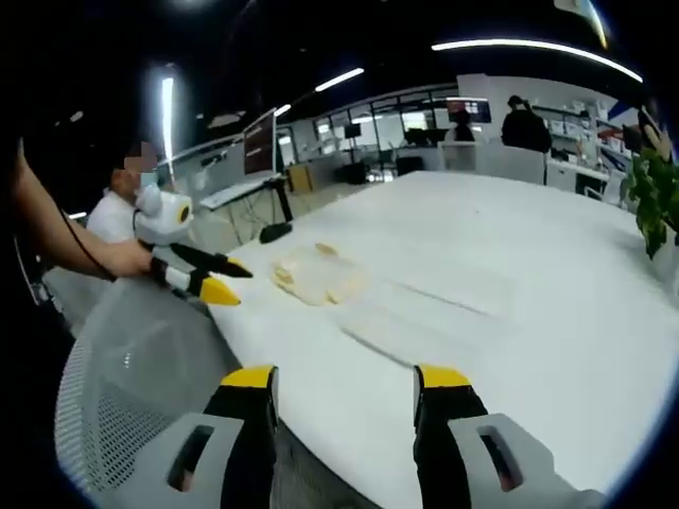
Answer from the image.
Could you estimate how far point 383,215 is from the camera (centimeters)? Just the number.
Answer: 60.0
So is point 495,364 further from the camera than 40 cm, would you say?
Answer: No.
Along the camera's depth axis, how much farther is point 421,197 than point 233,263 (centimeters)? Just the number.
Answer: 38.1
